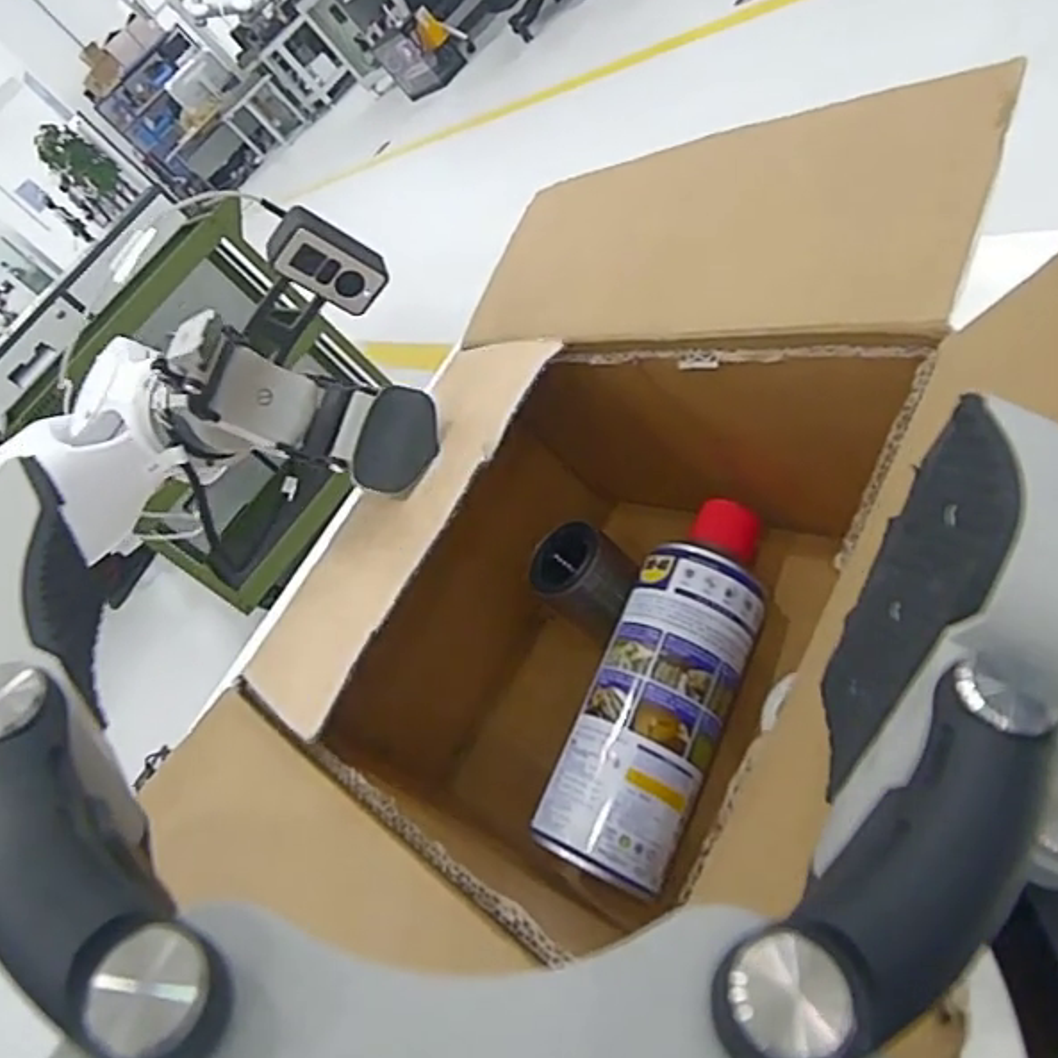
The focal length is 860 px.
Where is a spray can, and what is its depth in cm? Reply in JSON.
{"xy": [627, 780], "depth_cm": 38.0}
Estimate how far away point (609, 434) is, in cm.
49.0
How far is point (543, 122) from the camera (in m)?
3.023
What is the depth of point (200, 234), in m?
1.715
